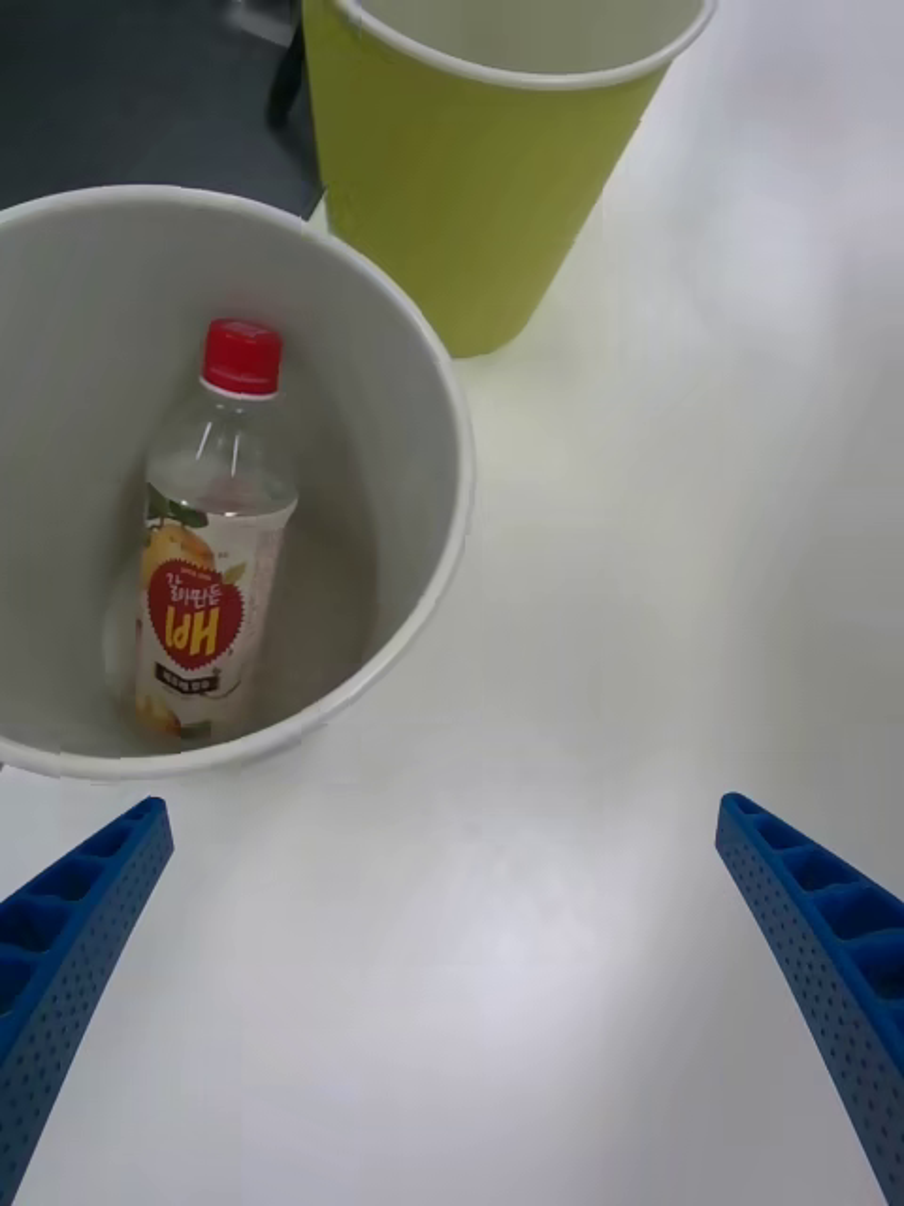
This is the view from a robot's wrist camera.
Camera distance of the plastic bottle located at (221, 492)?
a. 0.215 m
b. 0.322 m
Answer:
b. 0.322 m
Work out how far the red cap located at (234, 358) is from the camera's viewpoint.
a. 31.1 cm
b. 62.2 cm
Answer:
a. 31.1 cm
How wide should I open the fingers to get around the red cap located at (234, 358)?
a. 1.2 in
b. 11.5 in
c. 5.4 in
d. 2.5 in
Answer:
a. 1.2 in
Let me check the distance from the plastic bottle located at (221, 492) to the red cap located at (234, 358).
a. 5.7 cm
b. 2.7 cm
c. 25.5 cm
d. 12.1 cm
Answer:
a. 5.7 cm
